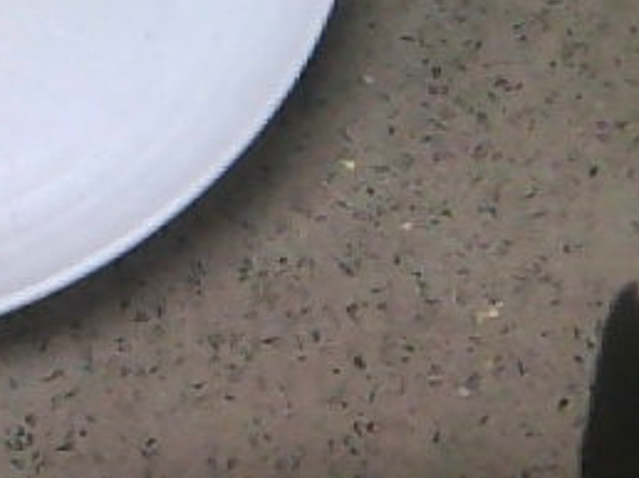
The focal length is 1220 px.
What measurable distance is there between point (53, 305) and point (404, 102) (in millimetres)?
92

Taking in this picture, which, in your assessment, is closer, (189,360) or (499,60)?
(189,360)

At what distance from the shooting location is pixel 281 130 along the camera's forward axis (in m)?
0.274

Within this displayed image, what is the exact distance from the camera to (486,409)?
25.5 cm

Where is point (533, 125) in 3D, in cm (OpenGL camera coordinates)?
(4.9, 2.6, -28.1)

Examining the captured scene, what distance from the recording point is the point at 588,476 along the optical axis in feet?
0.393

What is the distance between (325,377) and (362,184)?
45 millimetres

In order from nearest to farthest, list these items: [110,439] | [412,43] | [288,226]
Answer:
1. [110,439]
2. [288,226]
3. [412,43]

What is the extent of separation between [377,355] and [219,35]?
7.8 centimetres

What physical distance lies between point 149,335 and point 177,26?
7.1cm

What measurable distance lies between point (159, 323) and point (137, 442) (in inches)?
0.97

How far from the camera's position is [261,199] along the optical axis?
0.267 metres

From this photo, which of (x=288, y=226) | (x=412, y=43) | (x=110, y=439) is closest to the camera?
(x=110, y=439)

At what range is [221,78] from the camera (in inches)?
10.20

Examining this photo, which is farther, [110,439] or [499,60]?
[499,60]

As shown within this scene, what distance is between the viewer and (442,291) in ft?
0.865

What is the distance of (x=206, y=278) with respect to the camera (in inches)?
10.20

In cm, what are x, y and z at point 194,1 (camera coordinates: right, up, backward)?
(-2.9, 5.5, -27.6)

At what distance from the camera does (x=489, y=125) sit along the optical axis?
280 millimetres

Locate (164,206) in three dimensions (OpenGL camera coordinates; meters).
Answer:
(-0.029, 0.006, -0.229)

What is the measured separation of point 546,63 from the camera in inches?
11.33

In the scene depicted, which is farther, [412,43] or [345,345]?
[412,43]
